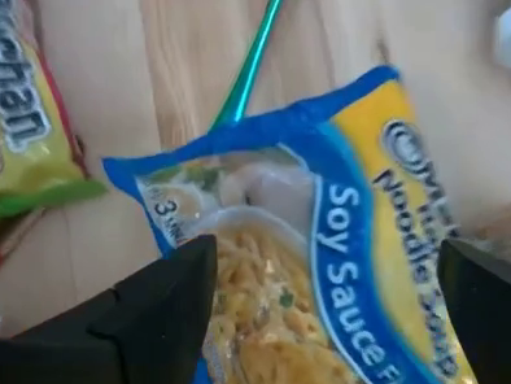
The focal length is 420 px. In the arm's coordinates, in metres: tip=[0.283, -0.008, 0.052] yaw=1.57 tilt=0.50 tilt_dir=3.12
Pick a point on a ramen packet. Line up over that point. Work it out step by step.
Ramen packet: at (306, 182)
Where the gripper would land: (326, 253)
Error right in the picture ≈ -0.006 m
Error up in the picture ≈ 0.021 m
Picture right, in the arm's axes = (cos(yaw), sin(yaw)) = (cos(1.57), sin(1.57)) = (0.001, 1.000)
Picture up, in the arm's axes = (-sin(yaw), cos(yaw)) = (-1.000, 0.001)
Move = error right × picture right + error up × picture up = -0.006 × (0.001, 1.000) + 0.021 × (-1.000, 0.001) = (-0.021, -0.006) m
Target = tip + move = (0.283, -0.008) + (-0.021, -0.006) = (0.262, -0.014) m
Length of the move = √((-0.021)² + (-0.006)²) = 0.022 m
Lined up before the move (within 0.02 m)? 0.022 ≥ 0.02, so no
